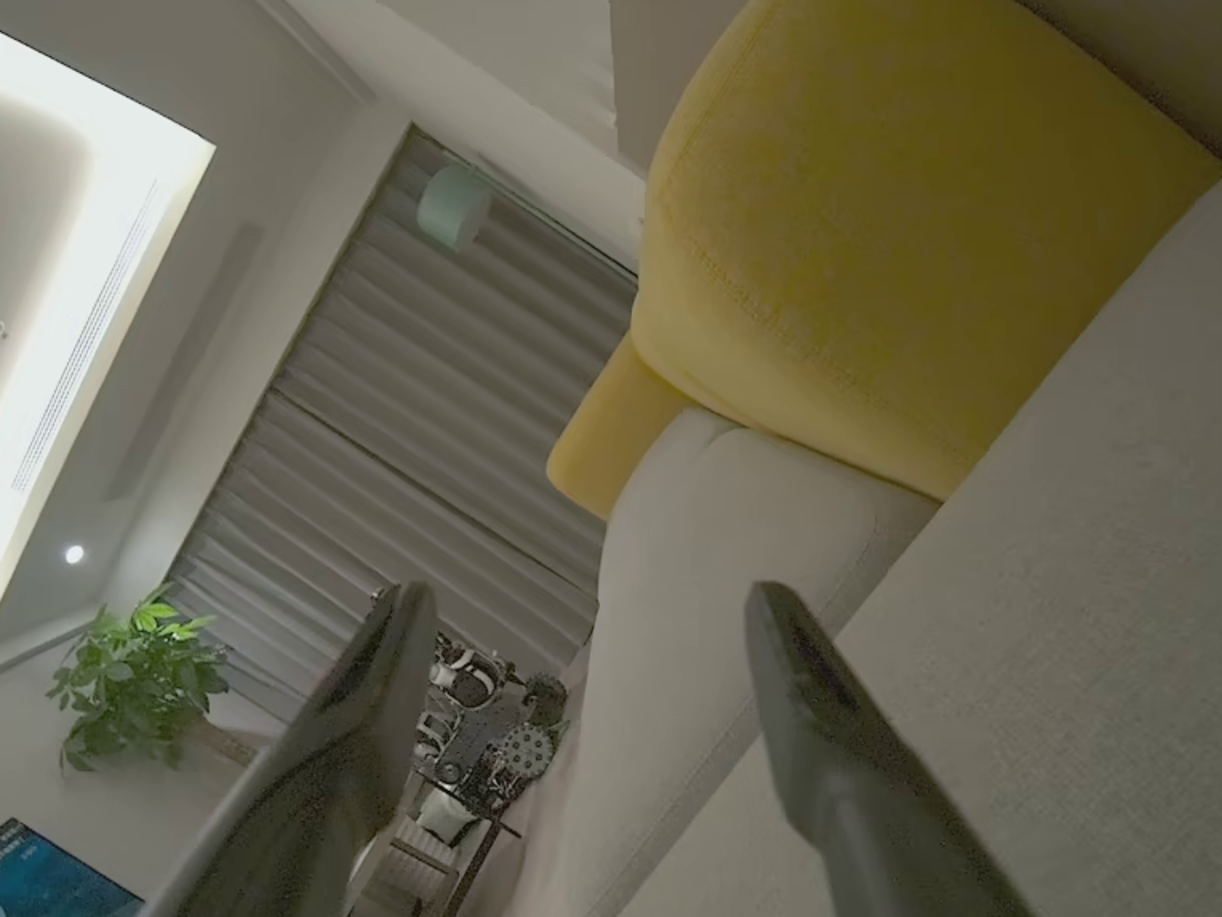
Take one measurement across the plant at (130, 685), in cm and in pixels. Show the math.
True size ≈ 58.0 cm
Opposite edges: (74, 647), (187, 725)
Size in the image = √((187 - 74)² + (725 - 647)²) = 137 px
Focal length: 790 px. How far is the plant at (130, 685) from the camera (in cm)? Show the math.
Depth = focal length · true size / size in the image = 790 · 58.0 / 137 = 334.5 cm
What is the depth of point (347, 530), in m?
4.029
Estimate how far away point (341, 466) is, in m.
3.963
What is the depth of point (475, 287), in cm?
373.1
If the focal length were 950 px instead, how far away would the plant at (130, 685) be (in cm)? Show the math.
Depth = focal length · true size / size in the image = 950 · 58.0 / 137 = 402.2 cm
